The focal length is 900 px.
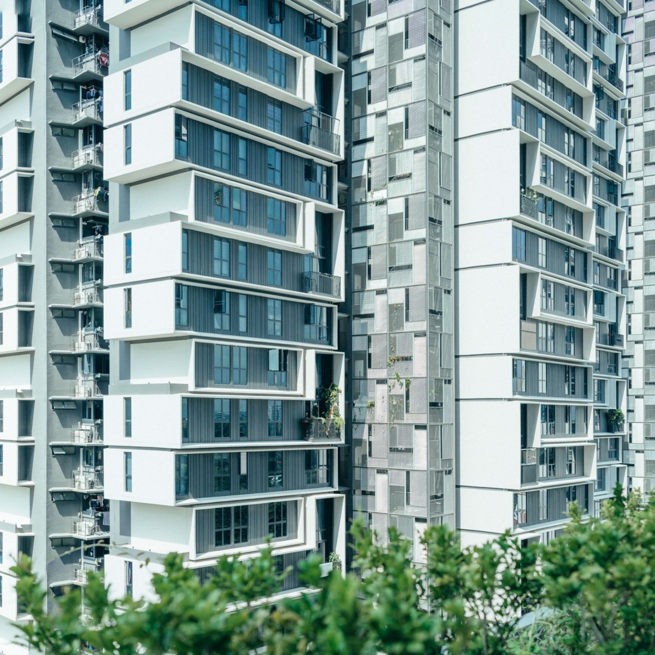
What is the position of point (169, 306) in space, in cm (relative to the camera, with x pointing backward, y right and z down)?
(-3616, -633, -85)

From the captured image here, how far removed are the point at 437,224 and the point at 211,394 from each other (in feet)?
51.0

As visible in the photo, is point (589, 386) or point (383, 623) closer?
point (383, 623)

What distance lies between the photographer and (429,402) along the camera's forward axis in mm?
44375

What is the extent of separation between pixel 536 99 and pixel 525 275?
9.37 m

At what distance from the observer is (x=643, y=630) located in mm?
20547

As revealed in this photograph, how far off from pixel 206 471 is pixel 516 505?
16.7 metres

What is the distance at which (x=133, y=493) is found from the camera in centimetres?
3738

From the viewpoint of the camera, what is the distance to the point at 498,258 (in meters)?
45.5

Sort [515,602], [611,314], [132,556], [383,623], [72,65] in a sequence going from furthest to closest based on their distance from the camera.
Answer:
[611,314] > [72,65] > [132,556] > [515,602] > [383,623]

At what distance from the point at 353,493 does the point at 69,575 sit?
1487cm

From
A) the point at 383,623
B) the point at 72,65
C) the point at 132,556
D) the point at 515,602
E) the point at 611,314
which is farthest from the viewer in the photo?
the point at 611,314

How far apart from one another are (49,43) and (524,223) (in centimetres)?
2621

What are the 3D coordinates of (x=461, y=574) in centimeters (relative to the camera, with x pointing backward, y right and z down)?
(-1877, 279, 514)

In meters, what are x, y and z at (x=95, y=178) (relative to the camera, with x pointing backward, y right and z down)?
(-47.19, -12.12, -7.77)

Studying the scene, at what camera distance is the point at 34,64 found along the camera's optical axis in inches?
1855

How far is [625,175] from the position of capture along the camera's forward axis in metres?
71.4

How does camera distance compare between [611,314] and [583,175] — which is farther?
[611,314]

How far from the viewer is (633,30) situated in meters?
73.2

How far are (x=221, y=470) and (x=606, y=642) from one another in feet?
72.5

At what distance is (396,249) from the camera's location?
149 feet

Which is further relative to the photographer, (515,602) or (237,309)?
(237,309)

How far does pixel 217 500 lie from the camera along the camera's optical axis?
3728cm
